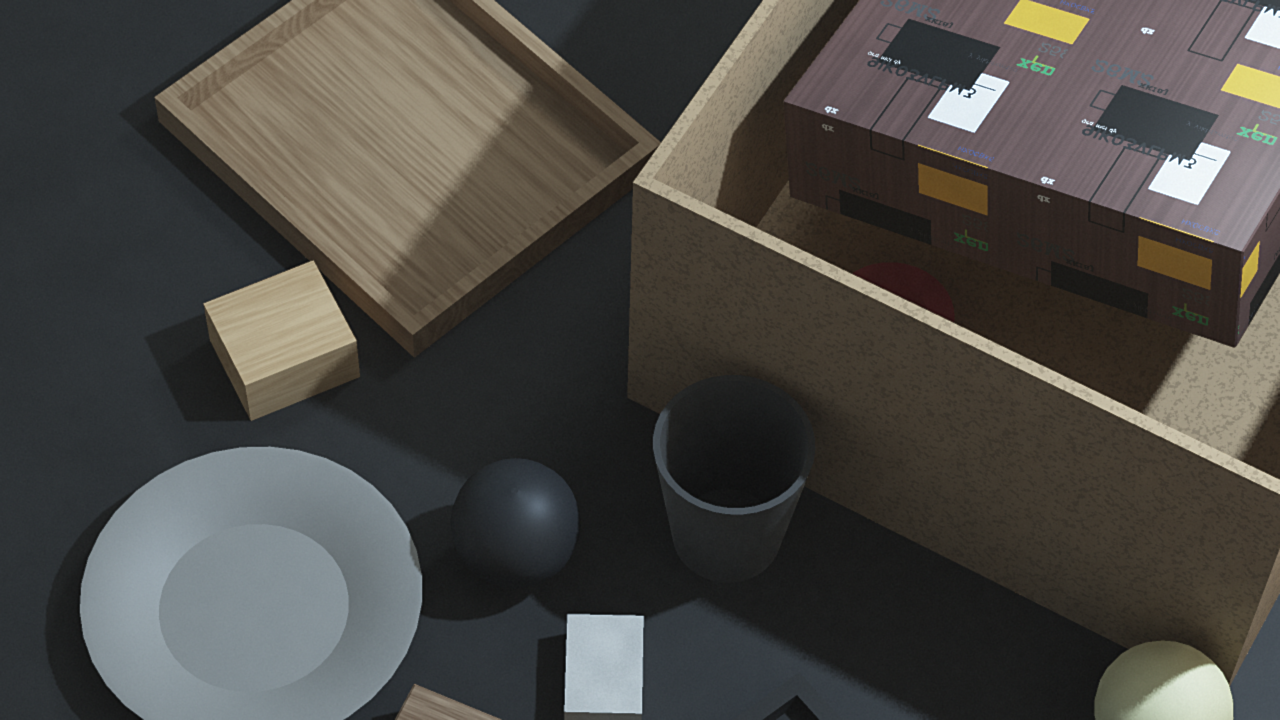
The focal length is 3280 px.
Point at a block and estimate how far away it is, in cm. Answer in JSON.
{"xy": [282, 340], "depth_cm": 147.8}
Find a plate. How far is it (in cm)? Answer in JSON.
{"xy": [251, 590], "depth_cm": 144.0}
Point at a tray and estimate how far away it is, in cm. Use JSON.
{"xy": [408, 148], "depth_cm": 157.1}
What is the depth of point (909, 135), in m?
1.39
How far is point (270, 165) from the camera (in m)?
1.56
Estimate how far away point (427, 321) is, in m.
1.50
